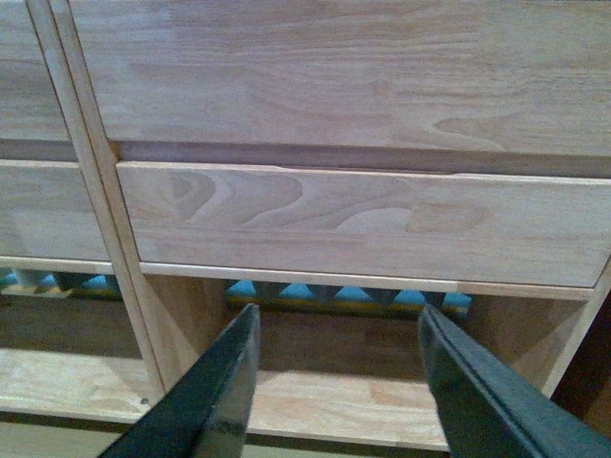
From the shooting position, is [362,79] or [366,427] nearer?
[362,79]

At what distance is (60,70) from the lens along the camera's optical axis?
0.368 m

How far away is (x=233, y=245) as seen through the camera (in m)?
0.461

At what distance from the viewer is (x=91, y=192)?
0.439 meters

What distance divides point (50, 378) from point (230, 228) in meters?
0.604

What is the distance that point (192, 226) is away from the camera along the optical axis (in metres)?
0.454

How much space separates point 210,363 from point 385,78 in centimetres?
32.6

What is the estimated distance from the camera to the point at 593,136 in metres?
0.351

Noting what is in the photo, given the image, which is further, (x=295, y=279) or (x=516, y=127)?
(x=295, y=279)

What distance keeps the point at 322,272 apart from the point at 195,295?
319 mm

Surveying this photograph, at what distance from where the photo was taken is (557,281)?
0.439 m

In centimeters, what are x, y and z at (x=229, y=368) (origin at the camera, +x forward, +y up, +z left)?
(7.7, -2.7, 1.5)

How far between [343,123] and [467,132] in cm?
11.8

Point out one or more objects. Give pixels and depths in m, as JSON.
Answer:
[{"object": "lowest shelf board", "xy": [325, 401], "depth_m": 0.701}]

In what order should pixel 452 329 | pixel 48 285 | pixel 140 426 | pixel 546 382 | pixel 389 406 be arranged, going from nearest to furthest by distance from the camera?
pixel 140 426
pixel 452 329
pixel 546 382
pixel 389 406
pixel 48 285

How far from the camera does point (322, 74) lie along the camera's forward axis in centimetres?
34.5

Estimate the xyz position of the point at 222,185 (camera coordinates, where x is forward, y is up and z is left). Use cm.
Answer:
(41.9, 5.3, 9.1)

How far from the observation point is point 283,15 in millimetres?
322
